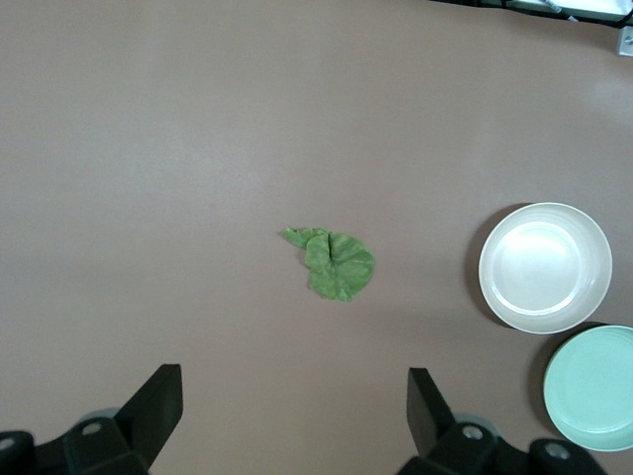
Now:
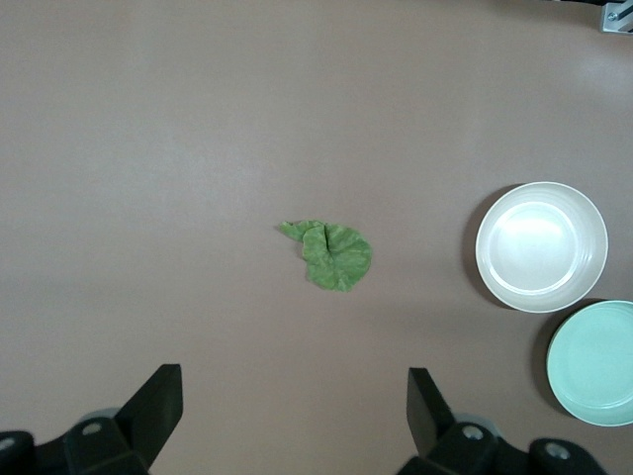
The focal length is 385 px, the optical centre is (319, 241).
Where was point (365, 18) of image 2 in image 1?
[381, 27]
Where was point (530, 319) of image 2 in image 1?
[530, 339]
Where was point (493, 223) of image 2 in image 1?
[497, 241]
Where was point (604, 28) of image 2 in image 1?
[621, 51]
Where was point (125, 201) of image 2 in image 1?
[128, 198]
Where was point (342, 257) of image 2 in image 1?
[345, 267]
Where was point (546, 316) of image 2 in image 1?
[546, 337]
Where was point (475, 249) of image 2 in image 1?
[478, 266]
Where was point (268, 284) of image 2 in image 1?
[268, 290]
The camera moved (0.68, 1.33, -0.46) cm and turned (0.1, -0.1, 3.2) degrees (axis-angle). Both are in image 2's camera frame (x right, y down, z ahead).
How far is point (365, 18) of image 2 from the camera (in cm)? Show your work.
In image 1: (381, 27)
Lens distortion: small
Without the rotation = (381, 27) rotated by (-0.1, 0.1, -3.2) degrees = (370, 25)
Disparity in y = 25 - 18 = 7 px, too small to triangulate
Depth ≈ 56.9 cm
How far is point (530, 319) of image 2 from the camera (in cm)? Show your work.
In image 1: (530, 339)
Lens distortion: small
Without the rotation = (530, 339) rotated by (-0.1, 0.1, -3.2) degrees = (536, 328)
Disparity in y = 328 - 319 = 9 px, too small to triangulate
Depth ≈ 60.4 cm
